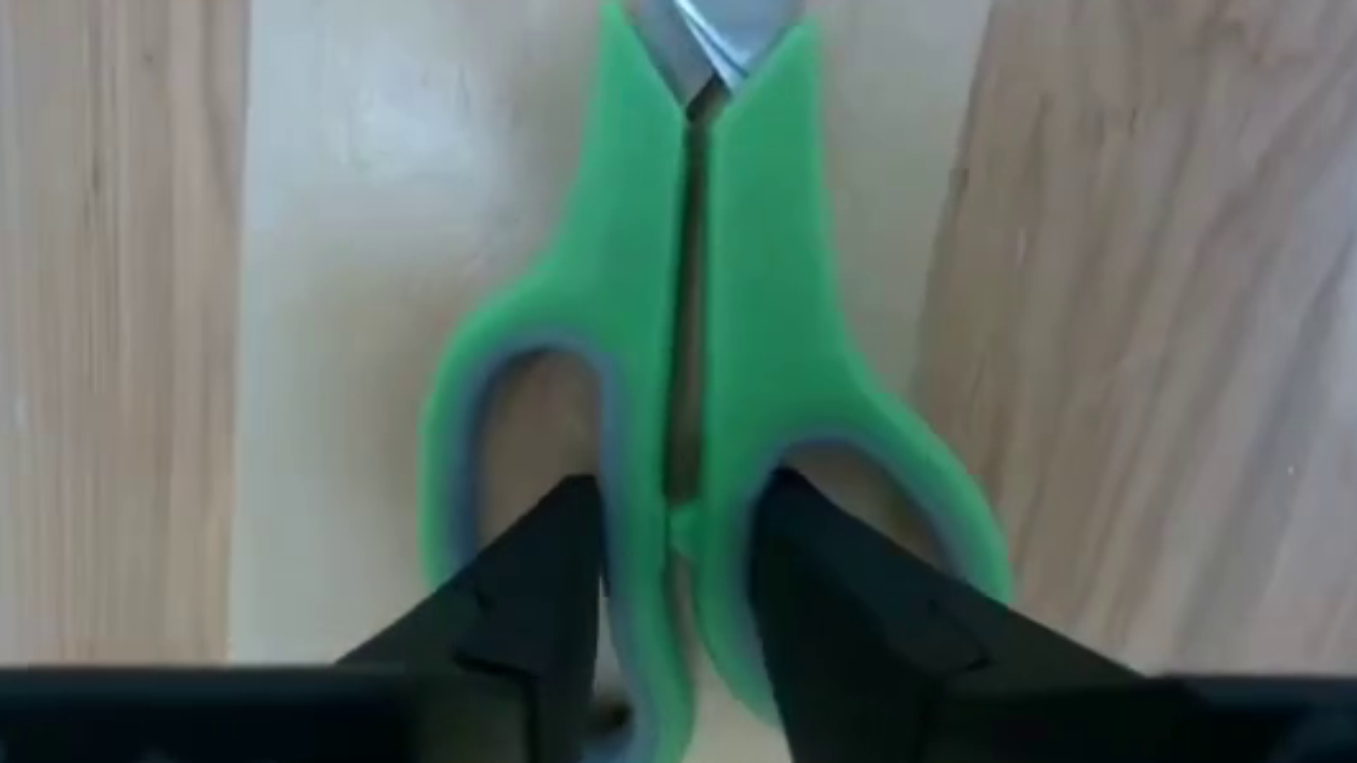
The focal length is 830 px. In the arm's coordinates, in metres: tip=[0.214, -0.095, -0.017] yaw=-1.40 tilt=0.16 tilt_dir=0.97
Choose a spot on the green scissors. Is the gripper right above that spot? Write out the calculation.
Green scissors: at (774, 338)
Spot straight below the gripper: (681, 514)
Gap right in the picture ≈ 0.011 m
Gap up in the picture ≈ 0.027 m
Picture right, in the arm's axes = (cos(yaw), sin(yaw)) = (cos(-1.40), sin(-1.40)) = (0.170, -0.985)
Picture up, in the arm's axes = (-sin(yaw), cos(yaw)) = (0.985, 0.170)
Move = gap right × picture right + gap up × picture up = 0.011 × (0.170, -0.985) + 0.027 × (0.985, 0.170) = (0.028, -0.006) m
Target = tip + move = (0.214, -0.095) + (0.028, -0.006) = (0.242, -0.101) m
Distance to move = √(0.028² + (-0.006)²) = 0.029 m
Lined up (within 0.02 m)? 0.029 ≥ 0.02, so no
